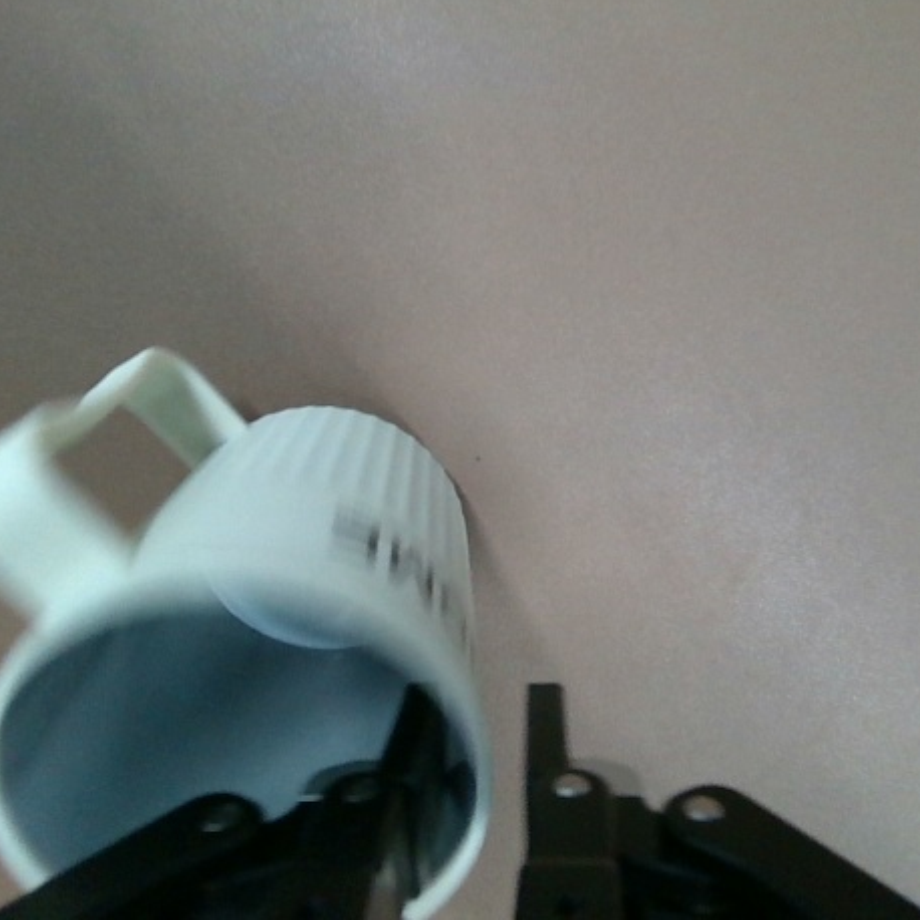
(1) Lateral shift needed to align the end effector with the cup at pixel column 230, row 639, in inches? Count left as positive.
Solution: 3
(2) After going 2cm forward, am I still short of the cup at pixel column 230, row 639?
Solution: yes
